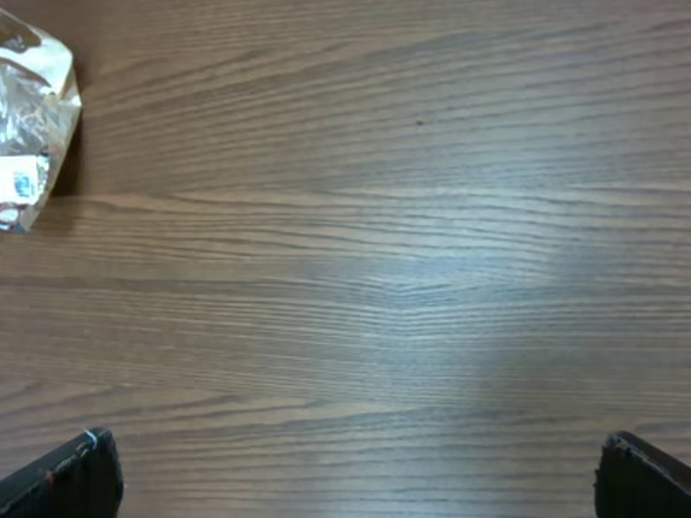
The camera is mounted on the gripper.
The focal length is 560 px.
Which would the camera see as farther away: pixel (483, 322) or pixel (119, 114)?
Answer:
Looks like pixel (119, 114).
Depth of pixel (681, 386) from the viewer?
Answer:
Pixel (681, 386) sits about 0.372 metres away.
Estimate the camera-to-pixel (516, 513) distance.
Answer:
I'd say 0.392 metres.
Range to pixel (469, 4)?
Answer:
Roughly 0.425 metres.
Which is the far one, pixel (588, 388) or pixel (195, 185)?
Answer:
That's pixel (195, 185).
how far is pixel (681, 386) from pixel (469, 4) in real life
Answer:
They're about 0.316 metres apart.
